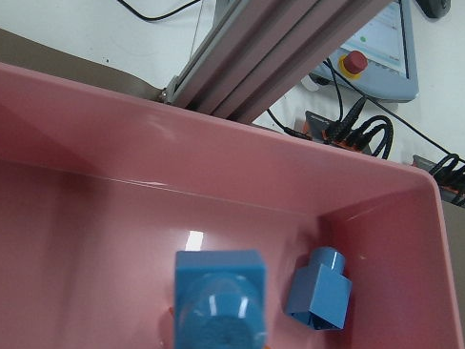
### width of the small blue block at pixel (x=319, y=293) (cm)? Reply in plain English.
The small blue block at pixel (x=319, y=293) is approximately 4.1 cm in width.

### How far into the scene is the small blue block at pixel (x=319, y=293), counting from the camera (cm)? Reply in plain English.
In this image, the depth of the small blue block at pixel (x=319, y=293) is roughly 32.2 cm.

